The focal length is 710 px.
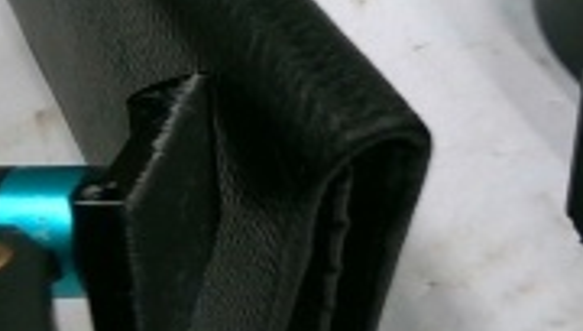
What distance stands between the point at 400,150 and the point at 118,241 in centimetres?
3.7

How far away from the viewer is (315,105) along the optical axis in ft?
0.29

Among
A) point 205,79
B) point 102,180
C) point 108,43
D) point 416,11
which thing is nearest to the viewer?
point 102,180

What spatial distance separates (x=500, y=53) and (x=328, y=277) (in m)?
0.15

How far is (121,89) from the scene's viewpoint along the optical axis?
16.5 centimetres

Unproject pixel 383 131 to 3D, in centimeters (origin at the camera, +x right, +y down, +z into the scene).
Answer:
(1.1, -0.4, 8.6)

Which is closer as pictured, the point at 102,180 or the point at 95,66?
the point at 102,180

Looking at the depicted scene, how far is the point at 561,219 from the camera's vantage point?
7.15 inches

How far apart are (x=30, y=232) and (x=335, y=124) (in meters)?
0.04

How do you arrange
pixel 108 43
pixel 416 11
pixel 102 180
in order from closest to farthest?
pixel 102 180 < pixel 108 43 < pixel 416 11

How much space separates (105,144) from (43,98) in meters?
0.06

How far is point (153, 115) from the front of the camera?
0.303ft

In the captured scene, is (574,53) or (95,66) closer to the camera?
(95,66)

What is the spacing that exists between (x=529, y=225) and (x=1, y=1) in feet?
0.69

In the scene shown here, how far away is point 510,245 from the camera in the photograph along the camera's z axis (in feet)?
0.58

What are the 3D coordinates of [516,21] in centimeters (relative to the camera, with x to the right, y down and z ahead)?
(7.8, -5.0, 24.0)

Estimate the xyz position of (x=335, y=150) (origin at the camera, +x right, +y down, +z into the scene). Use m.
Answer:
(0.005, -0.002, 0.086)

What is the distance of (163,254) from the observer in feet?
0.27

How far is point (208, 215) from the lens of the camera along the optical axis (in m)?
0.10

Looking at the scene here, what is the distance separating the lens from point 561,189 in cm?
18.8

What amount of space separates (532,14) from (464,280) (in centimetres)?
11.4

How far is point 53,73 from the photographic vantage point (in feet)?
0.73

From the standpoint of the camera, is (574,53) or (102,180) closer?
(102,180)
